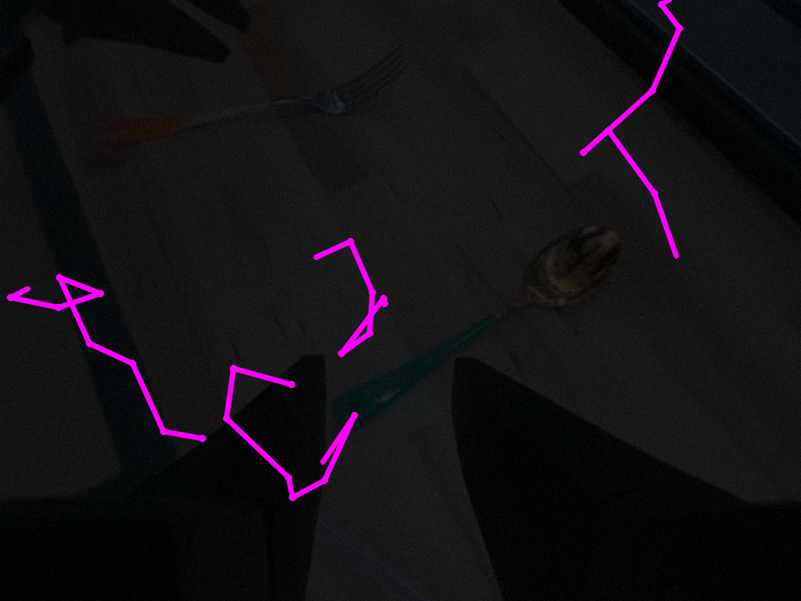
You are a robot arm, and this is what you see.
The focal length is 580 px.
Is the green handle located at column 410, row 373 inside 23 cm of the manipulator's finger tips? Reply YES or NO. YES
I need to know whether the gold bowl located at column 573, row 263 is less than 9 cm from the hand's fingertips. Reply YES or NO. NO
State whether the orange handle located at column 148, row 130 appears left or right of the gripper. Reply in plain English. Easy: left.
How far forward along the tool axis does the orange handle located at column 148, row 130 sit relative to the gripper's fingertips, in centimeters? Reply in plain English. Approx. 29.5 cm.
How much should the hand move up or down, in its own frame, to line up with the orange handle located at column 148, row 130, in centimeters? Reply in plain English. Should be 1.4 cm up.
